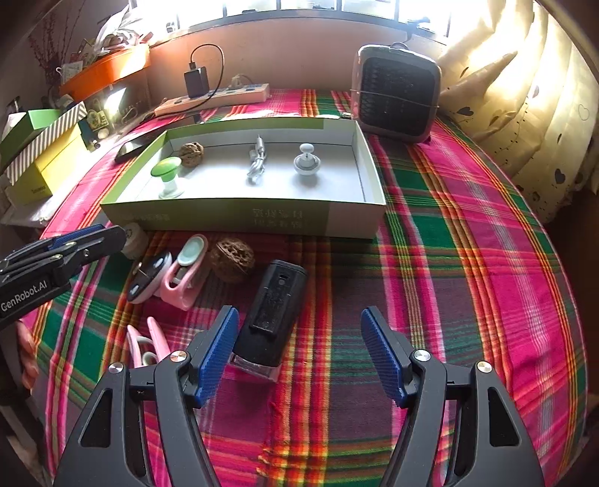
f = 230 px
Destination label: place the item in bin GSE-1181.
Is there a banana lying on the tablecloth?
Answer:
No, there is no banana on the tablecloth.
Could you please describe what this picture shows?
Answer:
The picture shows gripper jaws with blue pads above a table with a colourful cloth, on which there are an open shallow box holding small items, a walnut, a black handheld device and pink clip-like objects.
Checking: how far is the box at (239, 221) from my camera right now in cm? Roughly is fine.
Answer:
16 cm
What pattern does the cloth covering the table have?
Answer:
A multicoloured plaid pattern
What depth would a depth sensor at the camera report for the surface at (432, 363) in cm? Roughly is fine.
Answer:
7 cm
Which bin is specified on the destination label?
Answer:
The destination label specifies bin GSE-1181.
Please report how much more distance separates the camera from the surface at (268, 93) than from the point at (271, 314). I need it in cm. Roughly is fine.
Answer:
29 cm
